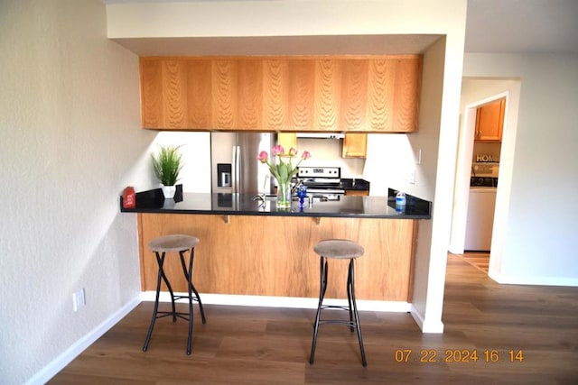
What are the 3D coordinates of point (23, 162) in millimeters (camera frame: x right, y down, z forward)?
(-1391, -156, 1473)

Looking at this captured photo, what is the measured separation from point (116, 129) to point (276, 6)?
1497 millimetres

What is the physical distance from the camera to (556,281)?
10.1ft

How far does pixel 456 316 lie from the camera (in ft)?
7.88

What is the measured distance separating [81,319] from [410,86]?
9.73 feet

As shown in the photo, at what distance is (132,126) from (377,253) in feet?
7.66

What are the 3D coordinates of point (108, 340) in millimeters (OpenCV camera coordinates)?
(-1288, 1059, 2006)

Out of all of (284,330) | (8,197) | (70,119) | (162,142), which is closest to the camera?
(8,197)

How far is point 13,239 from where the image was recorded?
143cm

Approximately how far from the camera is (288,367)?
5.82ft

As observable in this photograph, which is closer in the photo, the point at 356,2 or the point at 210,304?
the point at 356,2

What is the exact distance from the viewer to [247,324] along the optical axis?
2221mm

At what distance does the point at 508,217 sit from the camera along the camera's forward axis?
3.01 m

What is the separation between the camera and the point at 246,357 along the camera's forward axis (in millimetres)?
1857

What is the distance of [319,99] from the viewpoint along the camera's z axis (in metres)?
2.36

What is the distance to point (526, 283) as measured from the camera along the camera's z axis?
121 inches

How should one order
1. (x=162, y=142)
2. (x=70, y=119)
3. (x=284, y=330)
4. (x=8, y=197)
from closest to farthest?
(x=8, y=197) → (x=70, y=119) → (x=284, y=330) → (x=162, y=142)

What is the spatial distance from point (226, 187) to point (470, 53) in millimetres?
3085

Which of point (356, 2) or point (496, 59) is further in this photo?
point (496, 59)

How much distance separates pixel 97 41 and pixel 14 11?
56 cm

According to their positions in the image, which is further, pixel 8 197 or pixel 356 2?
pixel 356 2

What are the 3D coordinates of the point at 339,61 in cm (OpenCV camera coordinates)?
(41, -108, 231)

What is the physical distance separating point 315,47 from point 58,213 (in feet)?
6.78
